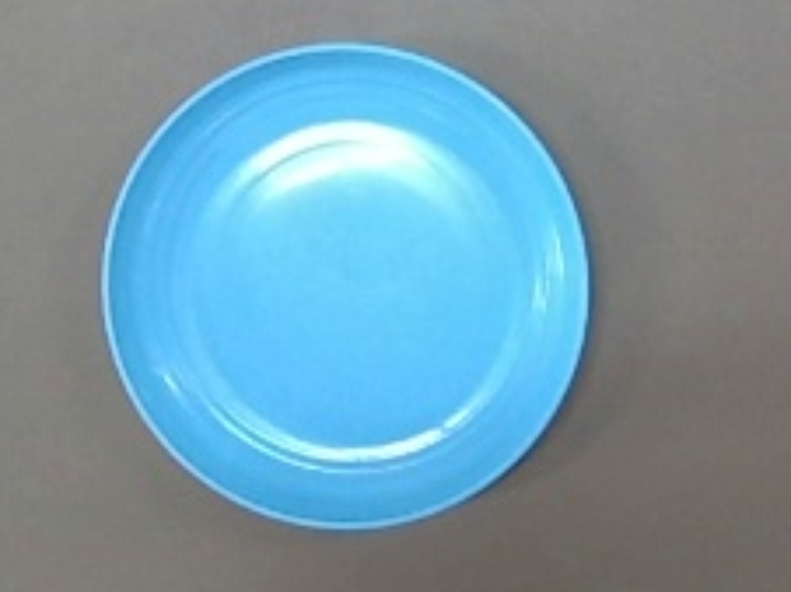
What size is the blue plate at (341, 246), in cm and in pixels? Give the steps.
Physical size ≈ 19.6 cm
Edge pixels: (346, 47), (346, 527)
Size in the image = 527 − 47 = 480 px
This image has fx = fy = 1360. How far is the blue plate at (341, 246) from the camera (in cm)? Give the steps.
Depth = focal length × physical size ÷ size in the image = 1360 × 19.6 ÷ 480 = 55.5 cm
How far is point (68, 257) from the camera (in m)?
0.58
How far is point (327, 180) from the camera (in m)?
0.57
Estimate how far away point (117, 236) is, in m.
0.56
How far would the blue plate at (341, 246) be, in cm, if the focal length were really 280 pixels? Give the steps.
Depth = focal length × physical size ÷ size in the image = 280 × 19.6 ÷ 480 = 11.4 cm
